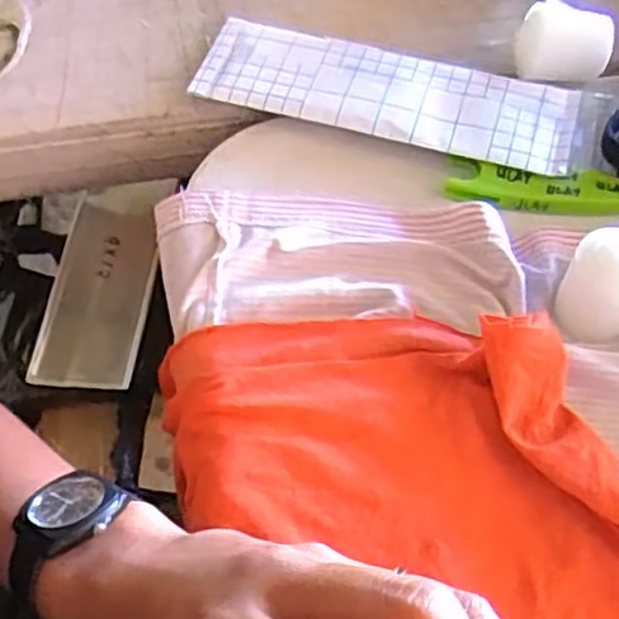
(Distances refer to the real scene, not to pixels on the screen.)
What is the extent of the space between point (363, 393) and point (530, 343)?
0.07 meters

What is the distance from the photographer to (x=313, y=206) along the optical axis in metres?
0.39

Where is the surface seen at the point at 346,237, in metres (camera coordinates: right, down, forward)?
(0.018, -0.034, 0.372)

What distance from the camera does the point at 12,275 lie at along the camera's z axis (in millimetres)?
829

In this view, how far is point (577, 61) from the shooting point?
434 mm

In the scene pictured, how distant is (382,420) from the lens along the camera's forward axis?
32.3 centimetres

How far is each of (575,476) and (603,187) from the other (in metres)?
0.17

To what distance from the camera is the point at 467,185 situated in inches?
15.36

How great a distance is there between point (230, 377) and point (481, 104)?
0.665ft

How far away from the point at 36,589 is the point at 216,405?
0.365 ft

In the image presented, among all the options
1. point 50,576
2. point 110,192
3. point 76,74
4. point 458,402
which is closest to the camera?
point 50,576

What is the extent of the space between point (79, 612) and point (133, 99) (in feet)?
0.94

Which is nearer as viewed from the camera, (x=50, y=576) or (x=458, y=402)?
(x=50, y=576)

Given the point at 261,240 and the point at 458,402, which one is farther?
the point at 261,240

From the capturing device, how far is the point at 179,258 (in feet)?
1.23

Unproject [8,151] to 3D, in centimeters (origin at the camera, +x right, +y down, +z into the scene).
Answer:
(-16.3, -8.4, 41.4)

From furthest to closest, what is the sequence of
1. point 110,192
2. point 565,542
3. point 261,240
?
1. point 110,192
2. point 261,240
3. point 565,542

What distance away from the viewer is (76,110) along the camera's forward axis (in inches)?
16.42

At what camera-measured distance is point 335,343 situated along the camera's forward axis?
337 millimetres

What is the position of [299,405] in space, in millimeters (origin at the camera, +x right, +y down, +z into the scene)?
(-4, 42, 321)

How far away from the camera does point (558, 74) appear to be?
1.450 ft

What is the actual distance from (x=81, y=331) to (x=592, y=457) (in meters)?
0.80
